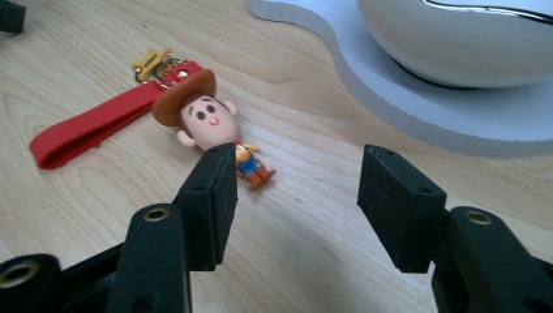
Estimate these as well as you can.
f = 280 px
### Could you tell me how far apart the cowboy keychain seen at (209, 123) and the spot at (50, 240) really are?
A: 43.8 cm
B: 9.5 cm
C: 94.0 cm
D: 20.5 cm
B

### depth from camera for the spot at (433, 175)
A: 14.8 cm
B: 23.8 cm
A

### Find the difference in distance from the camera, the spot at (269, 37) versus the spot at (271, 124).
A: 4.6 cm
B: 8.0 cm
A

### Tell me if the cowboy keychain seen at (209, 123) is farther away than the spot at (391, 125).
A: Yes
B: No
B

### Give the range difference of the spot at (18, 65) relative to the spot at (532, 176).
A: 6.2 cm
B: 4.0 cm
A

### In this picture, how far from the camera is the spot at (50, 240)?
A: 13.6 cm
B: 8.6 cm
A

